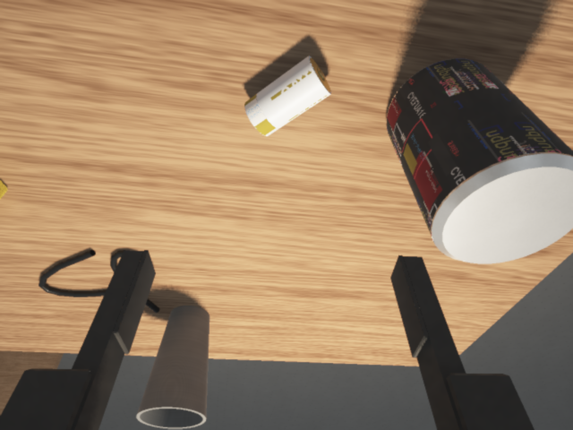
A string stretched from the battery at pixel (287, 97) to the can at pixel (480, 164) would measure 11 centimeters.
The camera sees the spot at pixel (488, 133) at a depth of 17 centimeters.
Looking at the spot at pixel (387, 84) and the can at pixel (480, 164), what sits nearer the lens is the can at pixel (480, 164).
